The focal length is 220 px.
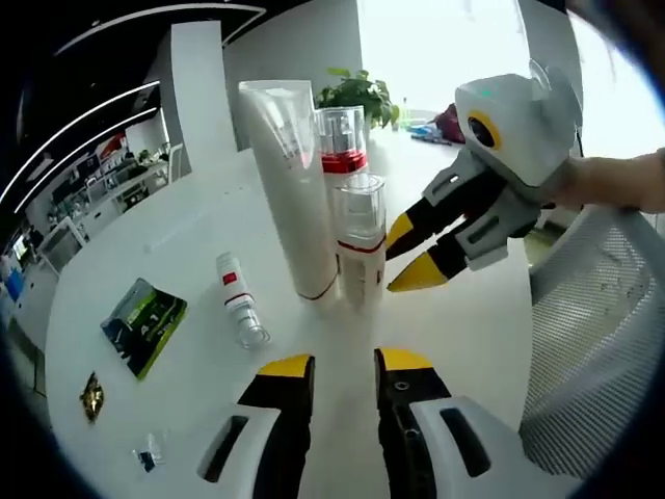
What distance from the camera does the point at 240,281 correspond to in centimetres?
20.3

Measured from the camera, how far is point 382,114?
804 millimetres

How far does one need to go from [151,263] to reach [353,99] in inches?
34.31

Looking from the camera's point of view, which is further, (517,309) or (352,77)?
(352,77)

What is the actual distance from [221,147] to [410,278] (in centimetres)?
298.0

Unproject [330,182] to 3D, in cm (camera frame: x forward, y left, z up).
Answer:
(15.5, 0.4, 4.9)

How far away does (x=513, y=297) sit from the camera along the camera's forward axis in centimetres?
18.1

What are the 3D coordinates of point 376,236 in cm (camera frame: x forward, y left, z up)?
(13.9, -2.5, 0.8)

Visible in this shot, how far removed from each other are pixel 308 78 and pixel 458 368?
296.5 centimetres

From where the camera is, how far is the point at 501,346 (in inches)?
5.63

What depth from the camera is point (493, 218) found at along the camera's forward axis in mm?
121

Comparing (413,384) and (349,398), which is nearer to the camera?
(413,384)

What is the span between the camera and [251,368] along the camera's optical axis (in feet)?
0.514

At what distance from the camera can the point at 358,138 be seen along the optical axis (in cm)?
15.6

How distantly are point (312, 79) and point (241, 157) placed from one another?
80.66 inches

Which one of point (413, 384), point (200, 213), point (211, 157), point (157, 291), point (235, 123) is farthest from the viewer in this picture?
point (235, 123)

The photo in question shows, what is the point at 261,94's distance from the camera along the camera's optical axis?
0.276 feet

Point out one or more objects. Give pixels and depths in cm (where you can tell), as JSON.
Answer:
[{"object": "tall white tube", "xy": [286, 177], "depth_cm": 11.3}, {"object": "green packet", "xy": [144, 322]}, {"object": "tiny wrapper", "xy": [149, 455]}, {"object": "white table", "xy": [156, 239], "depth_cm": 35.1}, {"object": "white mesh chair", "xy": [597, 333]}, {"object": "potted plant", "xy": [358, 96], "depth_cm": 73.1}]
